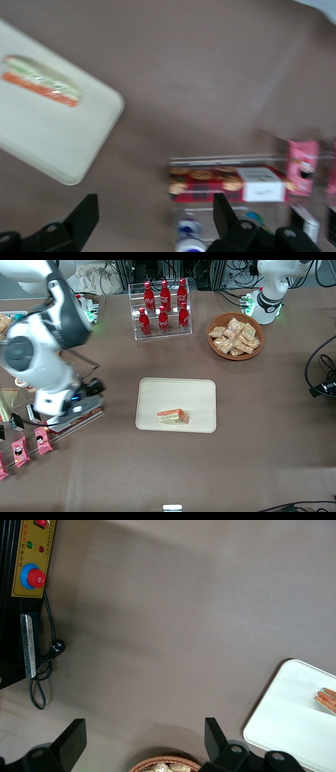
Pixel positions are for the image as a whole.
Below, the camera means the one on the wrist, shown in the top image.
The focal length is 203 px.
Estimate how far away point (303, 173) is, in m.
0.430
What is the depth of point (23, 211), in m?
0.525
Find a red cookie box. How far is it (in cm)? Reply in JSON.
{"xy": [210, 185], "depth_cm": 38.8}
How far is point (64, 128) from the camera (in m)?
0.490
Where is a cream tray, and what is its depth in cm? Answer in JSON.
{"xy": [47, 136], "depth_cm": 49.4}
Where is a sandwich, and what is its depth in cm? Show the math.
Location: (43, 83)
Edges: (36, 93), (47, 67)
Apparent span = √((47 − 36)² + (93 − 67)²) = 28 px
True span ≈ 6.6 cm
Depth = focal length × true span ÷ apparent span = 203 × 6.6 ÷ 28 = 47.9 cm
